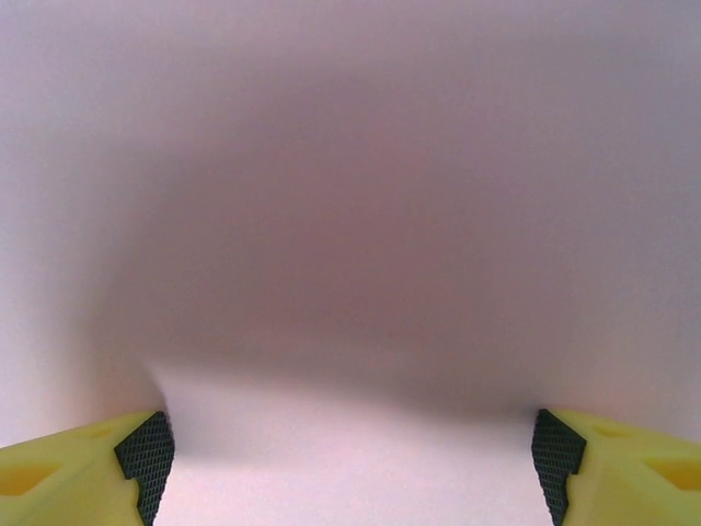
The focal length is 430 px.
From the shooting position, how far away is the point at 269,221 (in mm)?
77

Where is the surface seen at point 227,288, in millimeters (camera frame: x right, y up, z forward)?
(-23, -4, 81)

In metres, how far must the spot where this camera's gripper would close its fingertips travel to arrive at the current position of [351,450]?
0.005

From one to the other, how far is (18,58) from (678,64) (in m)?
0.105

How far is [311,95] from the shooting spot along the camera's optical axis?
70mm

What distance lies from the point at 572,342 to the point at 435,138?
0.049m

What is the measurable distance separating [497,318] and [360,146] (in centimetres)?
4.2

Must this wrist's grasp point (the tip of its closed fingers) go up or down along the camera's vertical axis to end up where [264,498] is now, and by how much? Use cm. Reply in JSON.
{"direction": "down", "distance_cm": 1.8}

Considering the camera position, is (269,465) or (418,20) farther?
(269,465)

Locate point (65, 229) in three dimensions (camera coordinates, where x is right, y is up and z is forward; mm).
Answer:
(-52, 7, 77)

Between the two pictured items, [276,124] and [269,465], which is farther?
[269,465]

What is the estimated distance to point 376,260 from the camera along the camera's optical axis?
0.261ft

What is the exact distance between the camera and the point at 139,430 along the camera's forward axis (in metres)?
0.082

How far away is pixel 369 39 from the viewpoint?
0.067 metres

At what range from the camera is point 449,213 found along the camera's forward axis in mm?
76

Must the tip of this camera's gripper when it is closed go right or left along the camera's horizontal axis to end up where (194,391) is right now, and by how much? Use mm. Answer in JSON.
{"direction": "left", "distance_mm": 33}

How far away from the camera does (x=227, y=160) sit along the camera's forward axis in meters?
0.073

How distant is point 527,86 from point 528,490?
87mm

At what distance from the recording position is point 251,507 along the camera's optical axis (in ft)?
0.328

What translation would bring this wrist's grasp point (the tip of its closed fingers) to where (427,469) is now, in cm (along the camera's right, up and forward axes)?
(1.7, -1.0, 0.3)

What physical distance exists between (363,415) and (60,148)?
0.076 metres

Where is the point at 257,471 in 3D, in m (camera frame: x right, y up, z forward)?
(-0.021, -0.046, 0.096)

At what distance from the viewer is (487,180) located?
75 millimetres
